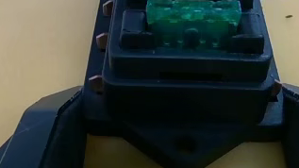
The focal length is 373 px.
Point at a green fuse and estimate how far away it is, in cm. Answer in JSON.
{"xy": [195, 26], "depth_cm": 8.4}
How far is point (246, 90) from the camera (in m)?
0.082
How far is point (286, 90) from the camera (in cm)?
9.1
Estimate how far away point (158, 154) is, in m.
0.085
